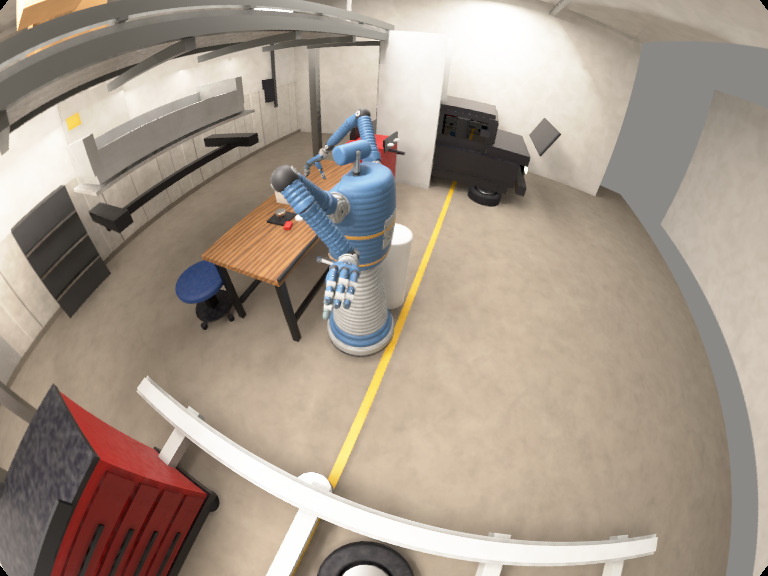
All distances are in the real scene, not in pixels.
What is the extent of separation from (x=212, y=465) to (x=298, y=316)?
1492 millimetres

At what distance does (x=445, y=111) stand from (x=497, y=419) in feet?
14.376

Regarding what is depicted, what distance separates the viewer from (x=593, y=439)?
183.0cm

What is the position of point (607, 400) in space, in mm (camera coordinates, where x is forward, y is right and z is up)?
(2084, 2235, -1125)

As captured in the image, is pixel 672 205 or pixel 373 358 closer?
pixel 373 358

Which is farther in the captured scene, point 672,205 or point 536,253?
point 672,205

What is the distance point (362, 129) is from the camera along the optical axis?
1730 millimetres

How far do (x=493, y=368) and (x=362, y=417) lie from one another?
1237 mm

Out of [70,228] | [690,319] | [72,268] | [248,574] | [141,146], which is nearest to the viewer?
[248,574]

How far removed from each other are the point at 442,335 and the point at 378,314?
2.504ft

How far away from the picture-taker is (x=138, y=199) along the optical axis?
2.295 m

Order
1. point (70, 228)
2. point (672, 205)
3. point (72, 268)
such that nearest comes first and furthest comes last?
point (70, 228)
point (72, 268)
point (672, 205)

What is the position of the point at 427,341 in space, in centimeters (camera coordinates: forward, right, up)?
(257.7, 40.0, -49.2)

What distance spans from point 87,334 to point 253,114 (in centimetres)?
567.7

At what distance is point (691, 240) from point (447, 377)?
7.323m

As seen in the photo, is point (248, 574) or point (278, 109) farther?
point (278, 109)

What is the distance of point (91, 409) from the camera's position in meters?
1.625

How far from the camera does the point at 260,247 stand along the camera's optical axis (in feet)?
6.855

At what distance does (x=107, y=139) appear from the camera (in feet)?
6.157

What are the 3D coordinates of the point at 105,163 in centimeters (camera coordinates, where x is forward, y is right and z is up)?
(156.2, -259.6, 116.0)

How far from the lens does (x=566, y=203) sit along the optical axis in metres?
4.987

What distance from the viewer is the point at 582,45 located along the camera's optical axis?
340.0 cm

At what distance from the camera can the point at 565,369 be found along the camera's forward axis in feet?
7.746
